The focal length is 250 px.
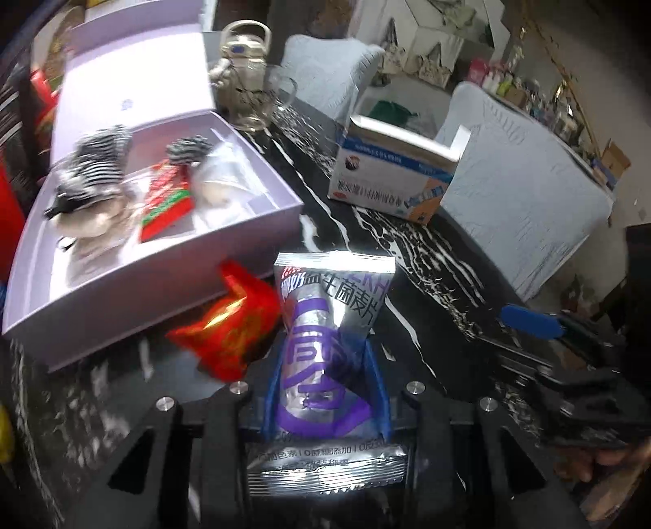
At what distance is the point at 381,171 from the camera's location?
222 millimetres

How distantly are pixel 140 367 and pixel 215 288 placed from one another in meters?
0.075

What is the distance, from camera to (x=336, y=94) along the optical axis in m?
0.462

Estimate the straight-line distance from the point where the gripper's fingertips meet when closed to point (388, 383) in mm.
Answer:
54

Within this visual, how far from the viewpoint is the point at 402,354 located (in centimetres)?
16.4

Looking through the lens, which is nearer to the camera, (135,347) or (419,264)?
(135,347)

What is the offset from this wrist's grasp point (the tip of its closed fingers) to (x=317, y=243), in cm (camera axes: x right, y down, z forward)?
(-0.6, -6.2, 8.2)

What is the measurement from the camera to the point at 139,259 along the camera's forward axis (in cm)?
10.0

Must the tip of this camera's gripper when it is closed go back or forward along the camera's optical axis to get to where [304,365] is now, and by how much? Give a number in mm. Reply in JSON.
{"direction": "back", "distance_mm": 51}

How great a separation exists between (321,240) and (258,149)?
7.34 inches

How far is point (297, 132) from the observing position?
0.360m

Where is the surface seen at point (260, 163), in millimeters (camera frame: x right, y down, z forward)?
(-50, -87, 177)

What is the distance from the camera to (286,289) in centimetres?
11.1

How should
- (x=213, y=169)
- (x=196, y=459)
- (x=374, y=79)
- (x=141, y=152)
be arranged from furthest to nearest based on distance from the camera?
(x=374, y=79)
(x=141, y=152)
(x=213, y=169)
(x=196, y=459)

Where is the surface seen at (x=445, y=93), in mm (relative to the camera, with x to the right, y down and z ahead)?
(993, -1490, 1464)

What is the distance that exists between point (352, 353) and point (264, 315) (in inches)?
2.25

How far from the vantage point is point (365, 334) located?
0.362ft

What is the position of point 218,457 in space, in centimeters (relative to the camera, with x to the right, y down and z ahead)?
(-2.7, 4.7, 4.7)

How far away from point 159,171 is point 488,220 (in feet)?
1.862

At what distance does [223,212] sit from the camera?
201mm

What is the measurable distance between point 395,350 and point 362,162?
0.552 feet

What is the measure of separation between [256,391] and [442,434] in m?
0.061

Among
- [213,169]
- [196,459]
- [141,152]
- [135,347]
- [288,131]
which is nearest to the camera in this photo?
[196,459]

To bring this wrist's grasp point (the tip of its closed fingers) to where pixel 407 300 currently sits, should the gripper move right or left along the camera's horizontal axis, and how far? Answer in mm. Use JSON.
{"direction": "right", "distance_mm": 68}

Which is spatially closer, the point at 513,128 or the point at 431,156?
the point at 431,156

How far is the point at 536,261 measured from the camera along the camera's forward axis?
369 millimetres
